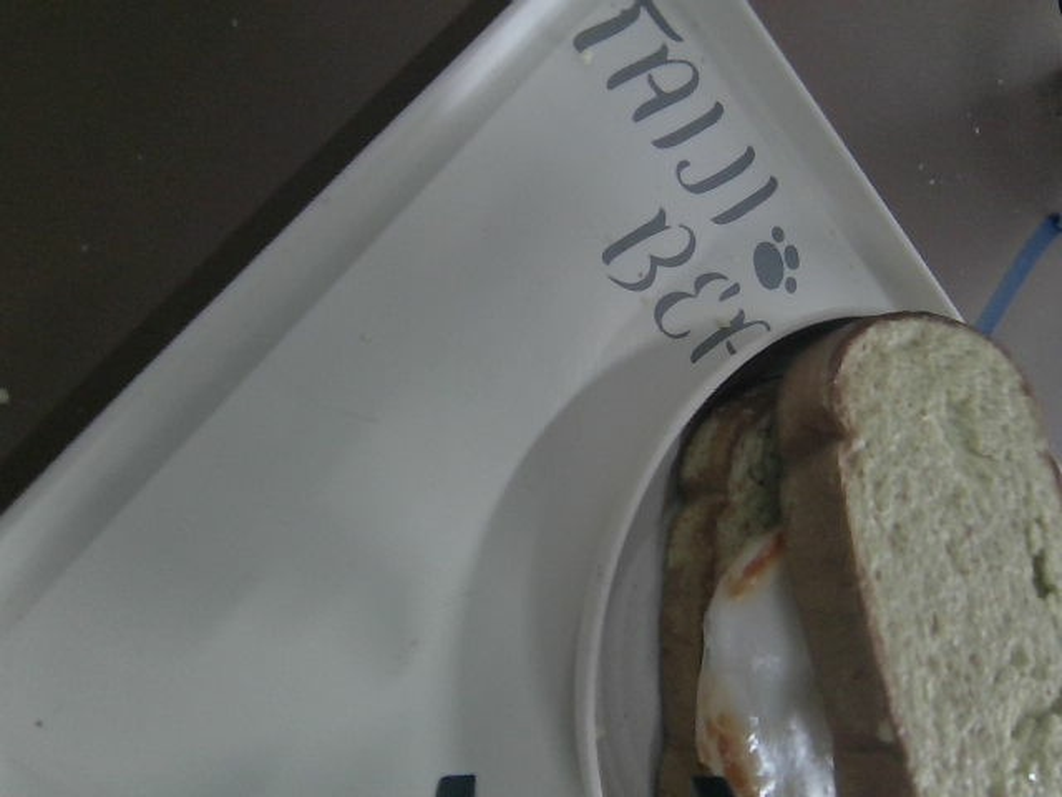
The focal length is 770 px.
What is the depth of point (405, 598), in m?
0.183
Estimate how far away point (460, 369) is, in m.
0.190
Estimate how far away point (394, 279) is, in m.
0.183
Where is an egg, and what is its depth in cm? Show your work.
Location: (755, 681)
Edge pixels: (697, 690), (810, 662)
Size in pixels = sqrt((810 - 697)**2 + (690 - 662)**2) = 116 px
Actual size ~ 2.8 cm
Depth = focal length * actual size / size in pixels = 770 * 2.8 / 116 = 18.6 cm
